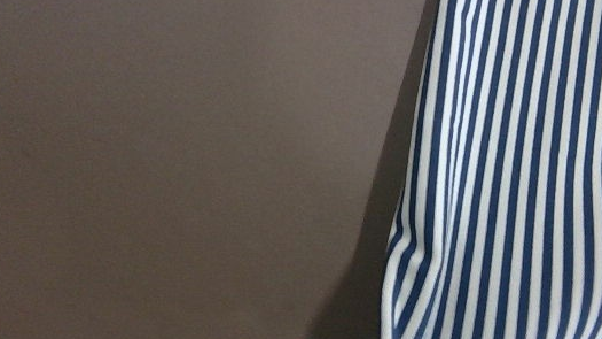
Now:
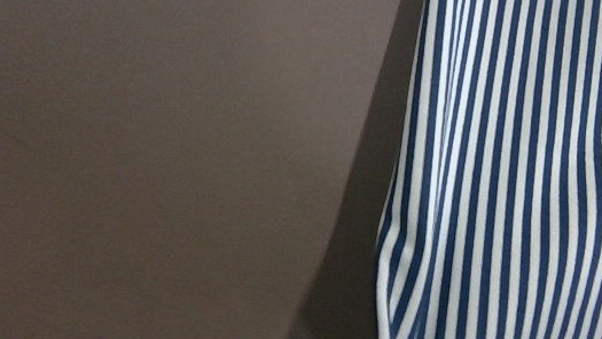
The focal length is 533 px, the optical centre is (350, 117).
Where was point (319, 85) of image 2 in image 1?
[336, 94]
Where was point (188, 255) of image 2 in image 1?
[202, 272]
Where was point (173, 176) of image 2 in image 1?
[186, 189]
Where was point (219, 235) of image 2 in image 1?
[234, 250]
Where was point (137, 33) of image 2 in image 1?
[148, 42]
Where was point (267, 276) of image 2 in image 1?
[284, 294]
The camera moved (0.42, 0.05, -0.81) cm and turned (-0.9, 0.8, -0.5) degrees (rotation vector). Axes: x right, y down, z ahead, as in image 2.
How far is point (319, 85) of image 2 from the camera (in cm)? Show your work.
Same point in image 1: (336, 94)
Lens distortion: small
Without the rotation = (336, 94) rotated by (0.9, -0.8, 0.5) degrees = (329, 85)
Disparity in x = 329 - 319 = 10 px
Pixels from centre = 329 - 350 = -21 px
Depth = (focal length * move right - pixels from centre * move ahead) / disparity = (533 * 0.42 - (-21) * (-0.81)) / 10 = (223.86 - 17.01) / 10 = 206.85 / 10 = 20.7 cm
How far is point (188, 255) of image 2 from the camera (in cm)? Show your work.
Same point in image 1: (202, 272)
Lens distortion: small
Without the rotation = (202, 272) rotated by (0.9, -0.8, 0.5) degrees = (193, 262)
Disparity in y = 262 - 255 = 7 px, too small to triangulate
Depth: about 19.6 cm
